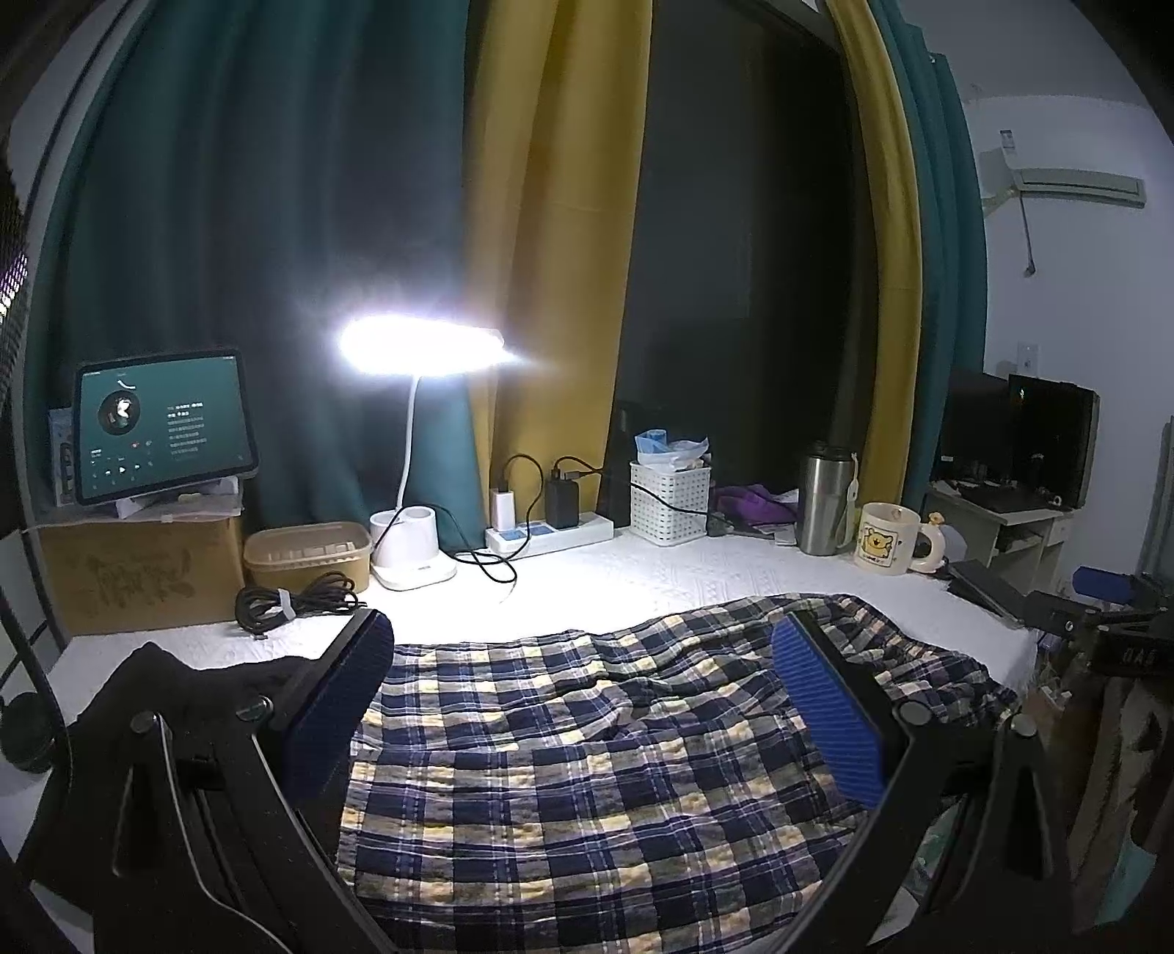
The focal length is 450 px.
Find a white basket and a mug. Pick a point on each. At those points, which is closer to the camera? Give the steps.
White basket: pixel (687, 488), depth ≈ 65.9 cm
Mug: pixel (890, 528), depth ≈ 52.1 cm
Compare the depths: 52.1 < 65.9
Answer: mug
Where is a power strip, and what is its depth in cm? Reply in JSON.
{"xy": [593, 528], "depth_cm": 68.3}
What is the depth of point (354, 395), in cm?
49.2
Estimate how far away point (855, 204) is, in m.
0.758
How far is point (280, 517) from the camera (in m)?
0.514
